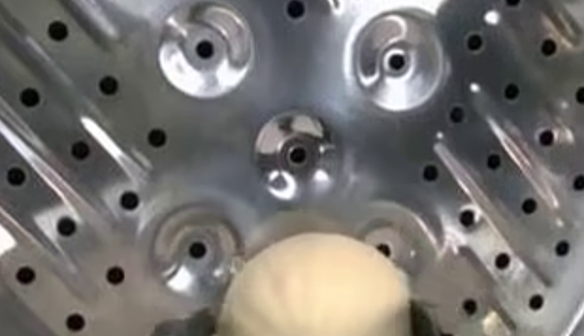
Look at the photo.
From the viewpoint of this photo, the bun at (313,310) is 22.3 cm away.
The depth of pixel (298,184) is 23.2 cm.
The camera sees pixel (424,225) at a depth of 24.4 cm.
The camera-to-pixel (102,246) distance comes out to 22.7 cm.
